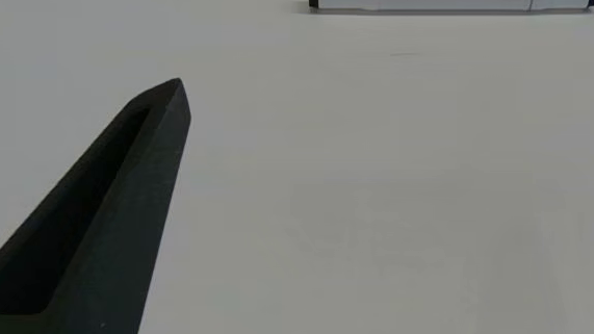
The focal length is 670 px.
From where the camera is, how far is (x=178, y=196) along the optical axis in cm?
25.1

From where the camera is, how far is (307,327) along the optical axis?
0.208 meters

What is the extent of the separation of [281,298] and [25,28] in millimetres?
203

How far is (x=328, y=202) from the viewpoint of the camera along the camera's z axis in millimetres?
245

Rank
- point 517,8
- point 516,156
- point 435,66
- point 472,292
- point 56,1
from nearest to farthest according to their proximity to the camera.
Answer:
point 472,292, point 516,156, point 435,66, point 517,8, point 56,1

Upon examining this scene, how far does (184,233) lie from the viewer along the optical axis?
238 millimetres

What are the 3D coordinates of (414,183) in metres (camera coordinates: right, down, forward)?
(0.045, 0.006, 0.249)

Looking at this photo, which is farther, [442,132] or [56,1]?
[56,1]

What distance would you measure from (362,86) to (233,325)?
125 millimetres

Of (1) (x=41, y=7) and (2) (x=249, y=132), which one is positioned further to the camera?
(1) (x=41, y=7)

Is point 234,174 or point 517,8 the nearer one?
point 234,174

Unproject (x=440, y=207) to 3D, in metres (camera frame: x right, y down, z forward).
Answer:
(0.052, 0.015, 0.239)

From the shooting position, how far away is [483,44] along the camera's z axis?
1.028 ft

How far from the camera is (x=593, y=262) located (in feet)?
0.710

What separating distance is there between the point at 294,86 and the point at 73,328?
22.3 cm

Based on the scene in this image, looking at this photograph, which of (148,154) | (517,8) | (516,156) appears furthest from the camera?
(517,8)

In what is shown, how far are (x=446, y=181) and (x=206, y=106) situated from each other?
106mm

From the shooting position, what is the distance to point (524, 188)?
9.55 inches

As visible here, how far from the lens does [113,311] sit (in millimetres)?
90

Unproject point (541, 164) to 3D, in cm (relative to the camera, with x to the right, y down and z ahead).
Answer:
(9.5, -0.1, 25.1)

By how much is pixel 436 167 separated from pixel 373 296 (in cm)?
6.4

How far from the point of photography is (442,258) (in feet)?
0.731

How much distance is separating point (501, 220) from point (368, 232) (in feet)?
0.158
